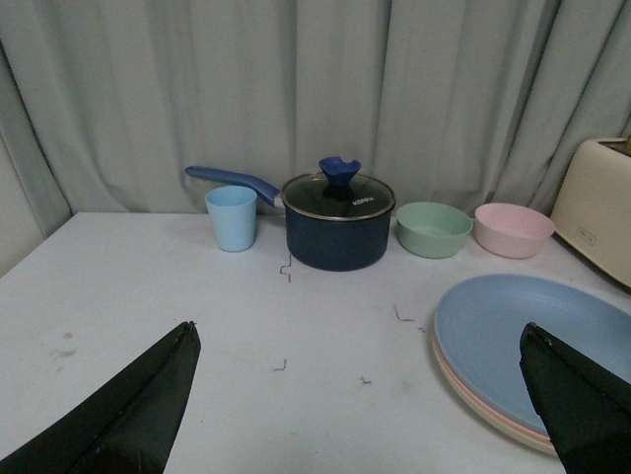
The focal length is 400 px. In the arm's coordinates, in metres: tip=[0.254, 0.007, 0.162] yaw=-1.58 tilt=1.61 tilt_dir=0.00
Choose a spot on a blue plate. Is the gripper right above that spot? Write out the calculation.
Blue plate: pixel (483, 315)
Where the gripper would land: below the image
Error right in the image ~ 0.202 m
Error up in the image ~ 0.298 m
Image right, in the arm's axes = (cos(yaw), sin(yaw)) = (cos(-1.58), sin(-1.58)) = (-0.009, -1.000)
Image up, in the arm's axes = (-sin(yaw), cos(yaw)) = (1.000, -0.009)
Move = error right * image right + error up * image up = 0.202 * (-0.009, -1.000) + 0.298 * (1.000, -0.009) = (0.296, -0.205) m
Target = tip + move = (0.254, 0.007) + (0.296, -0.205) = (0.550, -0.198) m
Distance to move = sqrt(0.296**2 + (-0.205)**2) = 0.360 m
Lined up (within 0.02 m)? 0.360 >= 0.02, so no
